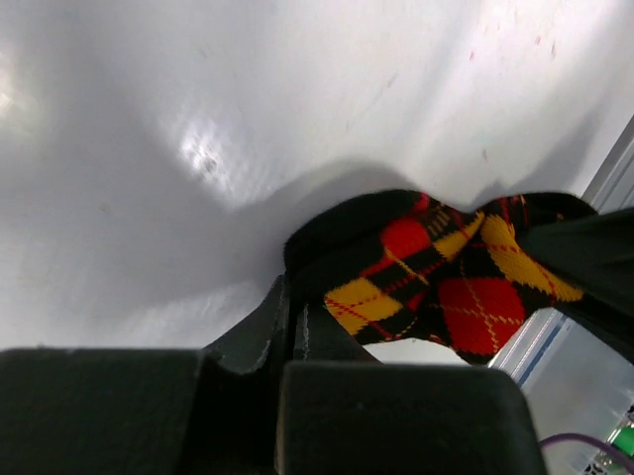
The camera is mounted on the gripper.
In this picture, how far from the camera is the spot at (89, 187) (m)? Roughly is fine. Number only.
0.11
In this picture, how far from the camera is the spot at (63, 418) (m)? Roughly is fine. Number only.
0.03
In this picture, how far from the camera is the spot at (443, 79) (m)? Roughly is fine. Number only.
0.16
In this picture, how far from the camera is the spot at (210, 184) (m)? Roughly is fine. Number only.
0.13
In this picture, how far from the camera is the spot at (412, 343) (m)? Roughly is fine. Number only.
0.23
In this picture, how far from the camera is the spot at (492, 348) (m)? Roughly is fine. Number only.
0.17
